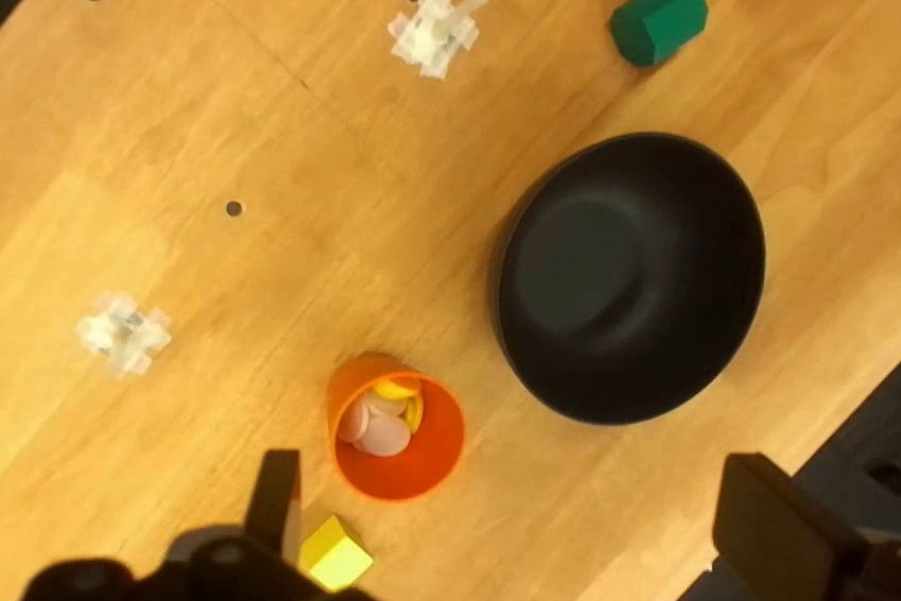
(1) I'm about to grab the black bowl. How wide is it, in centimetres?
Solution: roughly 17 cm
(2) How far off is the yellow block from whoever took this picture, in centimetres?
Solution: I'd estimate 51 cm.
(3) Distance of the black bowl from the lens, in centimetres?
Solution: That's 52 cm.
(4) How far is the black bowl at (633, 287) located from the yellow block at (335, 554), in centimetres?
Solution: 27 cm or so.
